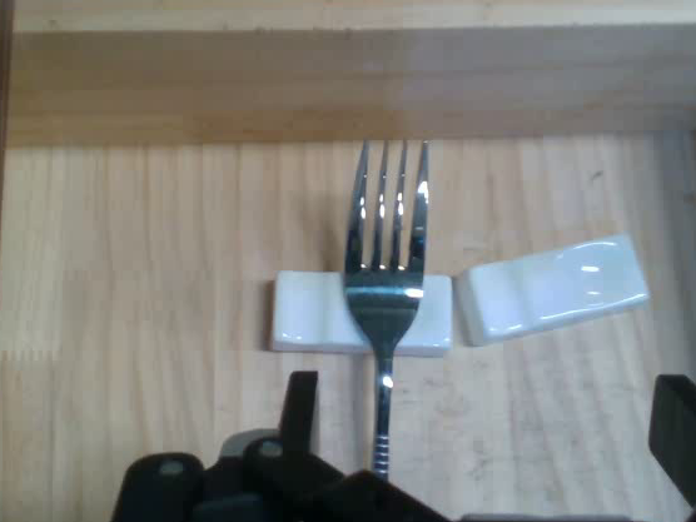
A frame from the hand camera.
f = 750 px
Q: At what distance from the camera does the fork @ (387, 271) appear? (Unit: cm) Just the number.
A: 30
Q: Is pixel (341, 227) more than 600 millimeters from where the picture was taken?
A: Nope
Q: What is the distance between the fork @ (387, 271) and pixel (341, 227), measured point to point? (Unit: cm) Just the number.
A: 4
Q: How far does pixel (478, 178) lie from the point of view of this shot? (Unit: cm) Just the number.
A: 34
